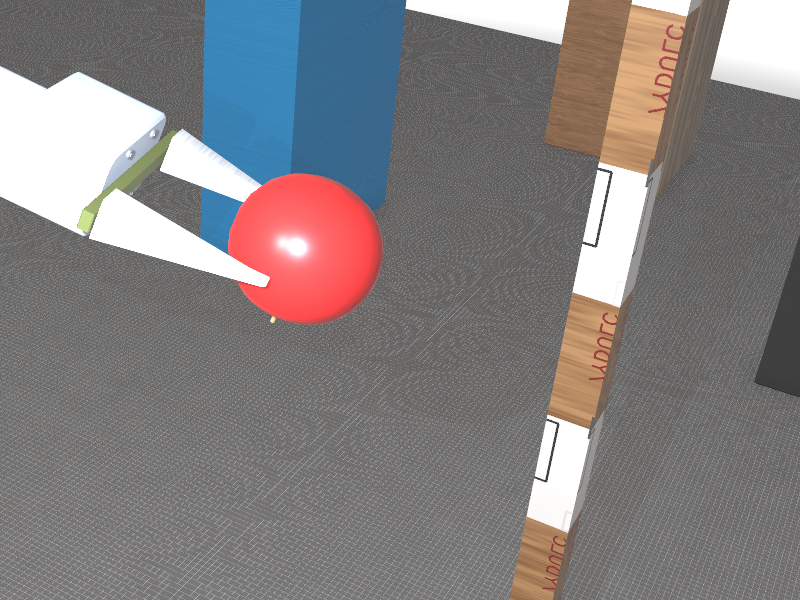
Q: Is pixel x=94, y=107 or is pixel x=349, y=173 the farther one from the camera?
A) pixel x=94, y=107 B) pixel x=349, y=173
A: B
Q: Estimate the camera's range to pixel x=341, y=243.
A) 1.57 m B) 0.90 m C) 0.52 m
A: C
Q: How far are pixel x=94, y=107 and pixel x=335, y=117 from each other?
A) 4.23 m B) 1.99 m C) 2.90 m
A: B
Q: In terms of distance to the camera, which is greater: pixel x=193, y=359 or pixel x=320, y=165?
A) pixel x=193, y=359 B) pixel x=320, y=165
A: B
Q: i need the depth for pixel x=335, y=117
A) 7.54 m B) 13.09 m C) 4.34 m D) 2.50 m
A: D
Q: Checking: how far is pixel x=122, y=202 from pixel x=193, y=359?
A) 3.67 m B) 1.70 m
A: B
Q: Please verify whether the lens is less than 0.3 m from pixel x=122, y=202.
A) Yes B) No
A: B
